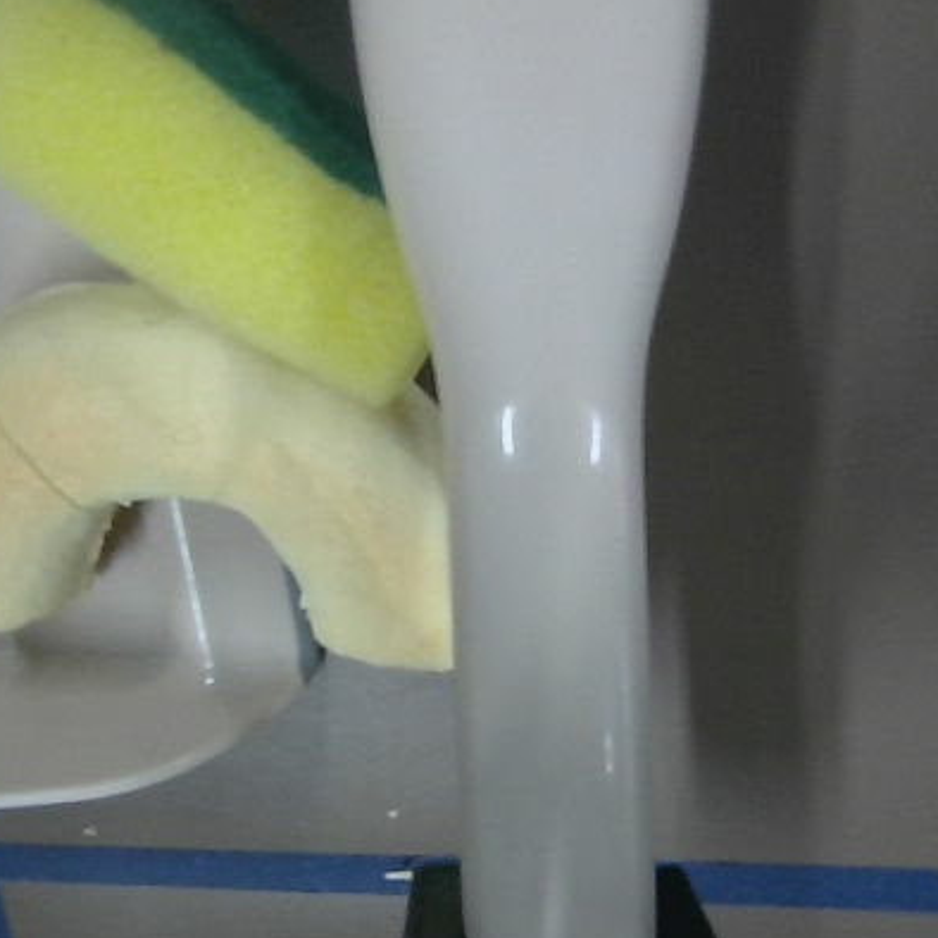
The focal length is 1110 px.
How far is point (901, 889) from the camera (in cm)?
20.6
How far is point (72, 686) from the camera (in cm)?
21.3
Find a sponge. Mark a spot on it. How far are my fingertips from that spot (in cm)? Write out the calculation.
Where the fingertips would meet: pixel (548, 935), depth ≈ 16.0 cm
Sponge: pixel (110, 91), depth ≈ 14.5 cm
Ahead = object depth - fingertip depth = 14.5 - 16.0 = -1.5 cm
Right of the fingertips ≈ -5.9 cm
Down from the fingertips ≈ -11.6 cm
Distance = sqrt(ahead^2 + right^2 + down^2) = sqrt((-1.5)^2 + (-5.9)^2 + (-11.6)^2) = 13.1 cm
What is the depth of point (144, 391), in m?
0.165
